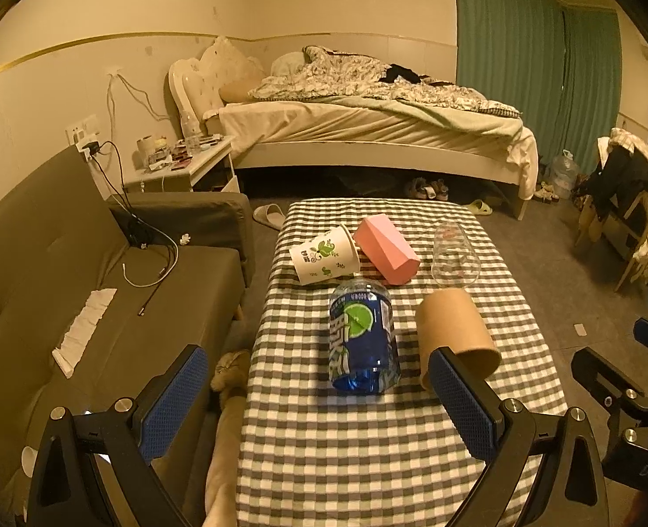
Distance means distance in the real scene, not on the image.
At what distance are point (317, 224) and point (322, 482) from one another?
0.397 meters

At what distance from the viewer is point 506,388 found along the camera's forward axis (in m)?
0.236

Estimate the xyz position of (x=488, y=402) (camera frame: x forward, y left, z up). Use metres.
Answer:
(0.067, -0.053, -0.044)

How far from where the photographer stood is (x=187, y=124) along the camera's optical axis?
0.909m

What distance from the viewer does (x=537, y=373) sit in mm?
241

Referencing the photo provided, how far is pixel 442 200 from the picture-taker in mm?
1453

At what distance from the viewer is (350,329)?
24.3 centimetres

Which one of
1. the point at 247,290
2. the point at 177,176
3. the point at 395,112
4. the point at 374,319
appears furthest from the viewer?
the point at 395,112

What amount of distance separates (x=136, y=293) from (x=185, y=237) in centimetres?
24.4

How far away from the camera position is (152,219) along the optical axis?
2.460ft

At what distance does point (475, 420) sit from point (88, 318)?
0.869 m

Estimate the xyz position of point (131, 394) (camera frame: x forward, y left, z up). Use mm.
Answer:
(414, 407, -275)

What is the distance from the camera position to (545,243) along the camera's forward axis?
125.0cm

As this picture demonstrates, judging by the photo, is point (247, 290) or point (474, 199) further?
point (474, 199)

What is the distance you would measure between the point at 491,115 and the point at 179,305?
163.2 cm

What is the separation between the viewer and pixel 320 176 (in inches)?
67.66

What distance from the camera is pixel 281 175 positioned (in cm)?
170.6

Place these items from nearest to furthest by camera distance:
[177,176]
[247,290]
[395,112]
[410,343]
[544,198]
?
[410,343] → [177,176] → [247,290] → [395,112] → [544,198]

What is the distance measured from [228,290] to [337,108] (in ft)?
3.350

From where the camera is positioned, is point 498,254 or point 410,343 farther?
point 498,254

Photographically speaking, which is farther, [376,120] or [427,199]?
[427,199]

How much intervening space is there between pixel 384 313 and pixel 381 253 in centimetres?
11.8

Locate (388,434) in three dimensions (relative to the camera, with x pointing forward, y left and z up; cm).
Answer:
(21.8, -6.4, -16.5)
